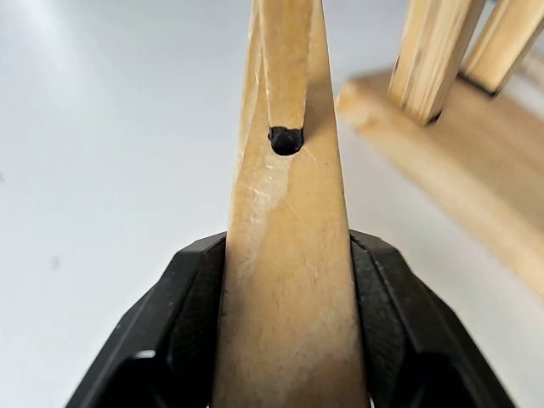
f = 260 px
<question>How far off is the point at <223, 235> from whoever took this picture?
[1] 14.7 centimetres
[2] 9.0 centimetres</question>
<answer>2</answer>
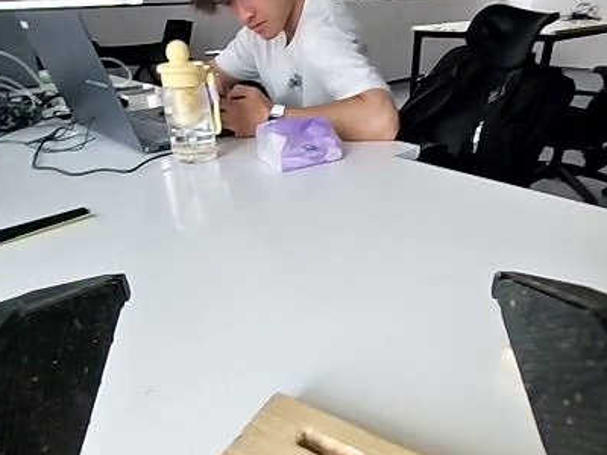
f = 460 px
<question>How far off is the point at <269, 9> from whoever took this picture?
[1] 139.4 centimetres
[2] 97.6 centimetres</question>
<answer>2</answer>
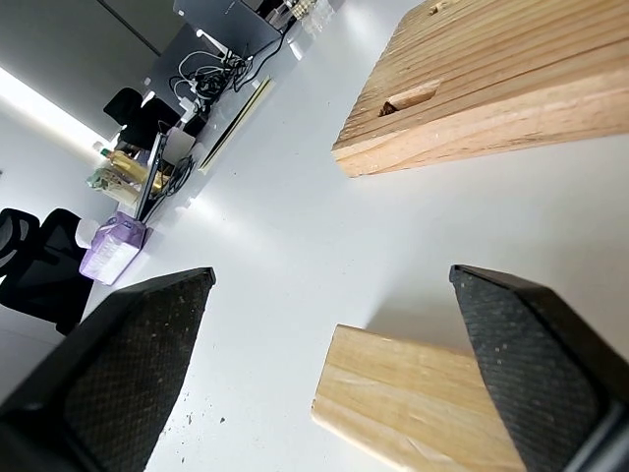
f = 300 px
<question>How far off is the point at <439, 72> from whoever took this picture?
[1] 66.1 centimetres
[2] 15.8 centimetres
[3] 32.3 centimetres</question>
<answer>2</answer>
